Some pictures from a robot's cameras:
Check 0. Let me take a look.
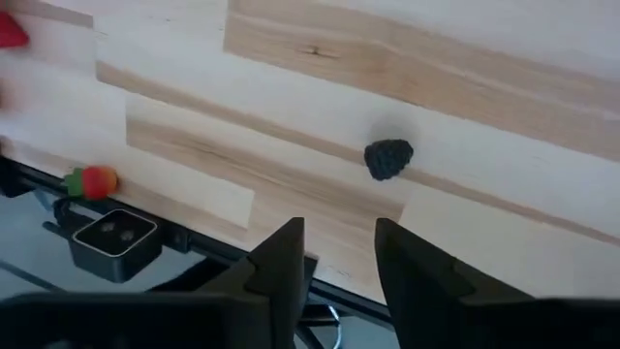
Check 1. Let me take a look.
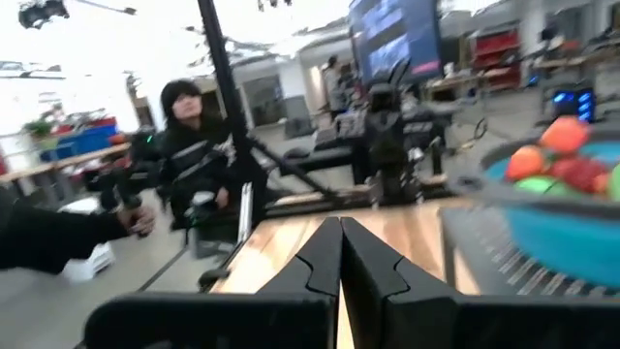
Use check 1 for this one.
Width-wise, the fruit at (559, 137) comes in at 34 mm.
